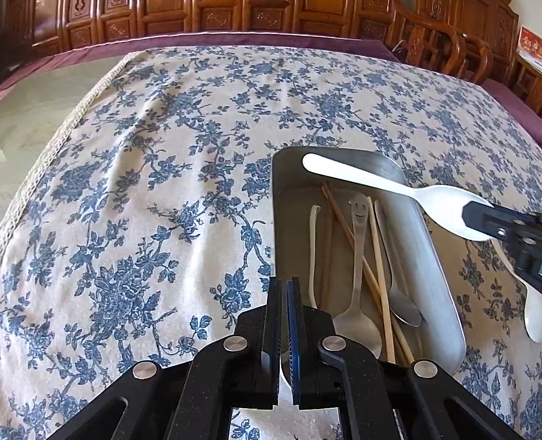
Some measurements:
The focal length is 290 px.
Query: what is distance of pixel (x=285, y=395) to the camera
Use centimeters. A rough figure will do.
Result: 17 centimeters, roughly.
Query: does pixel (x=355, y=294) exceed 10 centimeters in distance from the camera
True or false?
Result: True.
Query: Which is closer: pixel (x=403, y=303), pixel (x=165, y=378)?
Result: It's pixel (x=165, y=378).
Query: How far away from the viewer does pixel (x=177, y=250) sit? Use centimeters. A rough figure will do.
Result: Roughly 24 centimeters from the viewpoint.
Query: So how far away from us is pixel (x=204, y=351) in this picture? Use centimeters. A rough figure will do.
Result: Roughly 7 centimeters.
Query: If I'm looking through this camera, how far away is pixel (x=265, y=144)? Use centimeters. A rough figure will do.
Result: Estimated at 34 centimeters.
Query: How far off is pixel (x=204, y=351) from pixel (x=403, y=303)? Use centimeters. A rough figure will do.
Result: ~19 centimeters
